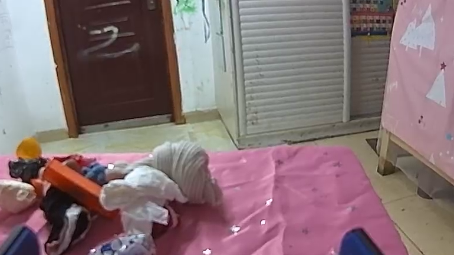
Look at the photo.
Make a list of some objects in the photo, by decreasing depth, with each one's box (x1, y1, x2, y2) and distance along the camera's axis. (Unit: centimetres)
yellow bucket: [16, 137, 42, 159], 52.3 cm
orange box: [41, 160, 119, 218], 35.9 cm
white plastic bag: [100, 166, 186, 234], 33.6 cm

